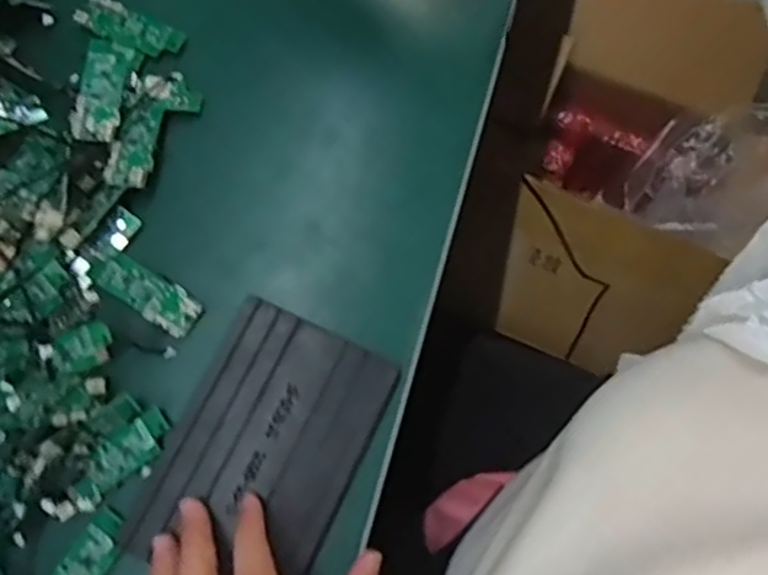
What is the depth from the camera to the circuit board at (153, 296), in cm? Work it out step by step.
Opposite edges: (95, 262), (195, 324)
True size parallel to the image plane ≈ 6.9 cm
Size in the image = √((195 - 95)² + (324 - 262)²) = 118 px
Focal length ≈ 700 px
Depth = focal length × true size / size in the image = 700 × 6.9 / 118 = 40.9 cm
